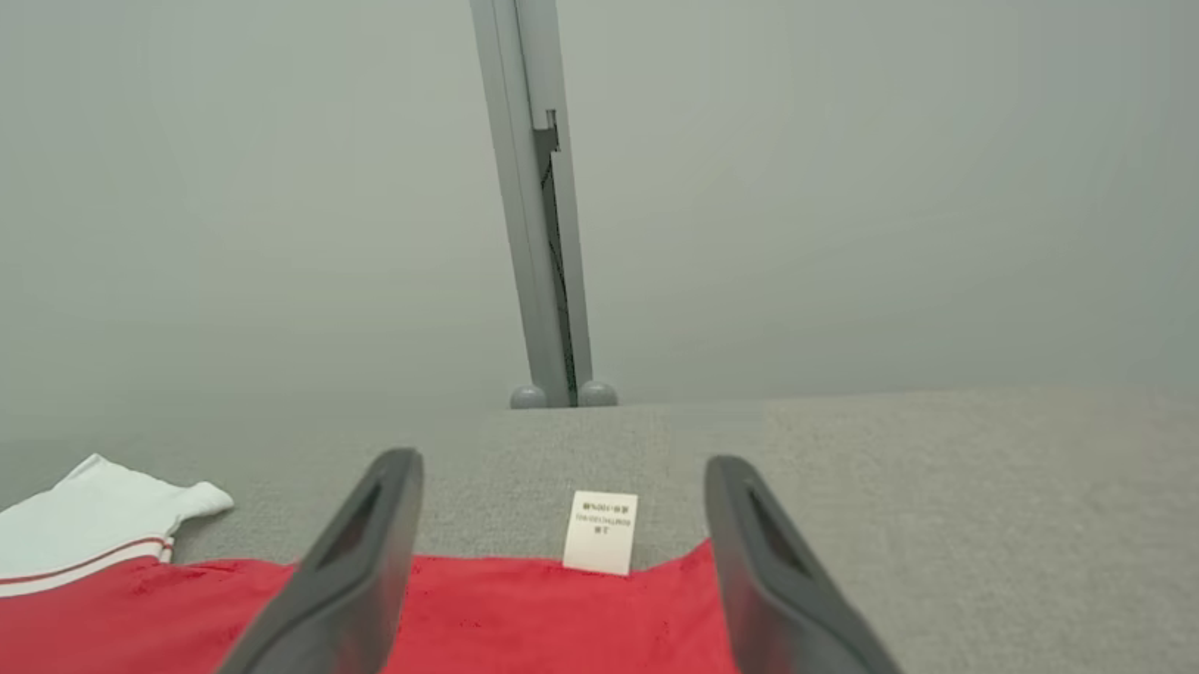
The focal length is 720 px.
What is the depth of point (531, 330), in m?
0.712
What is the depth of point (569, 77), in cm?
59.1
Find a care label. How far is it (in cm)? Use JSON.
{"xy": [598, 543], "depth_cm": 27.4}
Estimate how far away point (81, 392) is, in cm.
82.4
